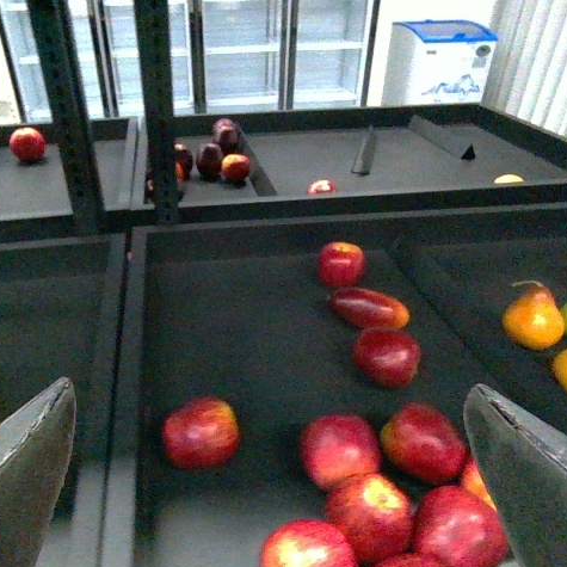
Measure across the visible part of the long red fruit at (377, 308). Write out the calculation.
Physical size ≈ 11.6 cm
Edges: (332, 308), (406, 308)
Size in the image = 406 - 332 = 74 px
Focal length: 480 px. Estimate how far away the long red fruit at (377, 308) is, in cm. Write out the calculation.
Distance = focal length × physical size / size in the image = 480 × 11.6 / 74 = 75.2 cm
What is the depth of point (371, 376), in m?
0.652
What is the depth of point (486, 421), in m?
0.093
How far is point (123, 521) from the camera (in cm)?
42.9
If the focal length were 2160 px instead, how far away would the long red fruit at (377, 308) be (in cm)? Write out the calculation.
Distance = focal length × physical size / size in the image = 2160 × 11.6 / 74 = 338.6 cm
